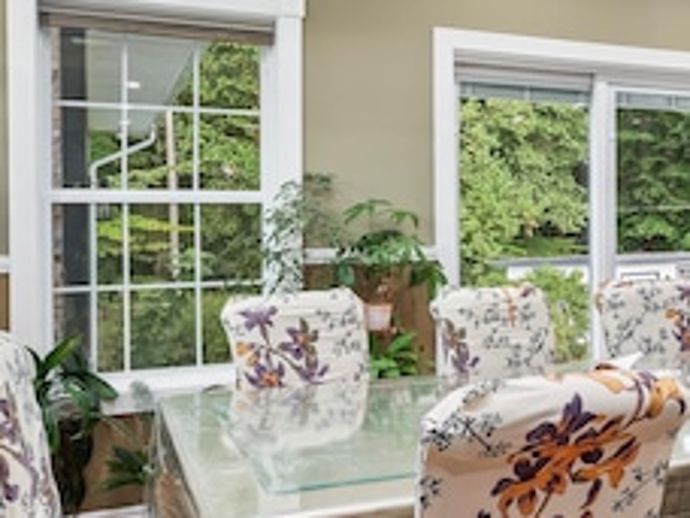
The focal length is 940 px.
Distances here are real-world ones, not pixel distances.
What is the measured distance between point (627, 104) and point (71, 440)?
2.83 meters

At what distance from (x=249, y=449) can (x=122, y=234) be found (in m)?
1.84

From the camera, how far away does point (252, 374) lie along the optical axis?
9.45 feet

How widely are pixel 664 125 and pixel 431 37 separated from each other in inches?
53.4

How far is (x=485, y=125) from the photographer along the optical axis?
418 centimetres

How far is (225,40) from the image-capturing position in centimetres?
375

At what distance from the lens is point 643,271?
176 inches

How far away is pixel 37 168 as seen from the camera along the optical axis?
3547mm

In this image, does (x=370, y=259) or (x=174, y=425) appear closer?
(x=174, y=425)

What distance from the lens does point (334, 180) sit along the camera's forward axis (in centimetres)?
381

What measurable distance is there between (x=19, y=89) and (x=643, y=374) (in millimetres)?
2733

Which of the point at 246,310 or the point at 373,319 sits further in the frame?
the point at 373,319

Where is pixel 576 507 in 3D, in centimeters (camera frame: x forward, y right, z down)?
(139, 35, 37)

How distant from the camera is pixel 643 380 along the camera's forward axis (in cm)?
133

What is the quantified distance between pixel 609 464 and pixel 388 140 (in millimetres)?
2637

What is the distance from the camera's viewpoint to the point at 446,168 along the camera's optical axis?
155 inches

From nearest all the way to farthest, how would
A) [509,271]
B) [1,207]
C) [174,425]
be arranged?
[174,425] → [1,207] → [509,271]

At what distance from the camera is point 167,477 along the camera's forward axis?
2232 millimetres

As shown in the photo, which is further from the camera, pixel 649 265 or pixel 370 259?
pixel 649 265

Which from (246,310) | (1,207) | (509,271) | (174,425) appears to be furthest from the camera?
(509,271)

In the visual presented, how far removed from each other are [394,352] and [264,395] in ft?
3.22

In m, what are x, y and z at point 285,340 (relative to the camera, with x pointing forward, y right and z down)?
(2.92, -0.16, 0.24)

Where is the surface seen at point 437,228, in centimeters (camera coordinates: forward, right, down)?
(394, 41, -13)
